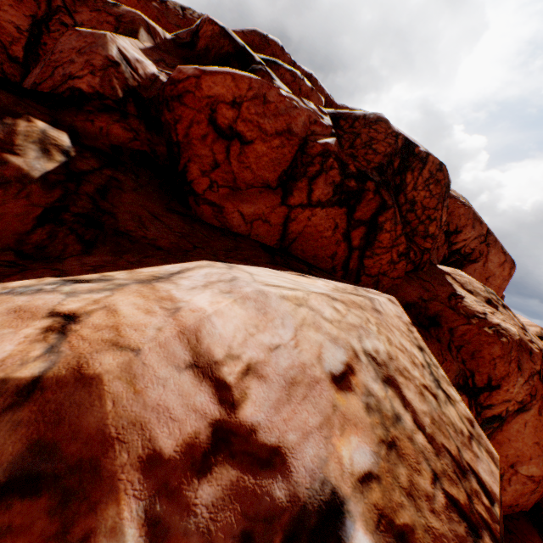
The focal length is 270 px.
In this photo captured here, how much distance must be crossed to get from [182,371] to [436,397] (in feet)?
14.0

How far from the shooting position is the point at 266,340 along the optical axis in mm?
3658

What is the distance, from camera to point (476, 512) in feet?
10.5

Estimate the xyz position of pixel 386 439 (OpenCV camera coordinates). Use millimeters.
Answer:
(1403, 2046, 3314)

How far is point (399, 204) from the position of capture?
13656 mm

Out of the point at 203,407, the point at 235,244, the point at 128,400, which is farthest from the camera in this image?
the point at 235,244

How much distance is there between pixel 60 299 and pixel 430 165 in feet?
51.8

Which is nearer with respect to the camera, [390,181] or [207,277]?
[207,277]

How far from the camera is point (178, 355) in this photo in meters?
2.85

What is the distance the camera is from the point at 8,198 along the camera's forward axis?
21.8 feet

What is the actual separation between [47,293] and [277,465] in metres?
3.67

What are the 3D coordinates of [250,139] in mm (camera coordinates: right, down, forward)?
(-791, -5019, 10328)

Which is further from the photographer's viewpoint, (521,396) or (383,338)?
(521,396)

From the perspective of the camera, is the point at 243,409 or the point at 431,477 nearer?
the point at 243,409

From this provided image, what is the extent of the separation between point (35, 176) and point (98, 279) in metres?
4.95

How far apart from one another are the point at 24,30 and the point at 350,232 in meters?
18.8

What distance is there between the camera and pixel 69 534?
1778 millimetres

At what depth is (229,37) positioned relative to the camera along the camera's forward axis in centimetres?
1772

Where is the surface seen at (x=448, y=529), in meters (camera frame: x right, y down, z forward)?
(1.84, 2.68, 2.82)

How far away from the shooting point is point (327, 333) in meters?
4.29

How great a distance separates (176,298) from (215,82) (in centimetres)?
893

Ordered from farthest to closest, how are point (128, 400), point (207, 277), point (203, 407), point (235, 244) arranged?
point (235, 244) > point (207, 277) > point (203, 407) > point (128, 400)

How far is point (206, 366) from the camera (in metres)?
2.96
